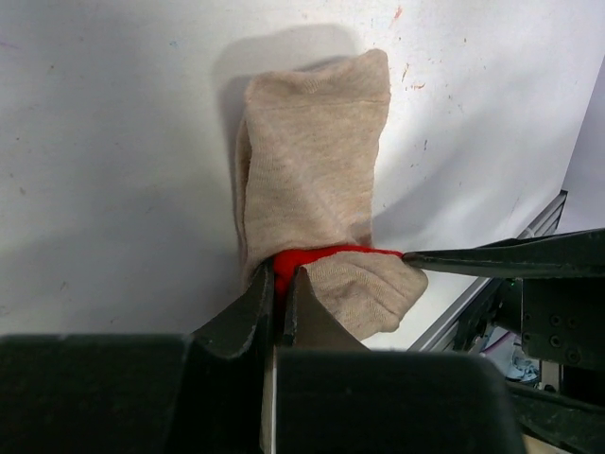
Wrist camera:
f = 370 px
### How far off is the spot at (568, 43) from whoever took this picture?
Roughly 35.5 cm.

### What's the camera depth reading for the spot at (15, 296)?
Roughly 9.4 cm.

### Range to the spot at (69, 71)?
Roughly 8.6 cm.

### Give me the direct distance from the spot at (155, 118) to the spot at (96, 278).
Roughly 4.9 cm.

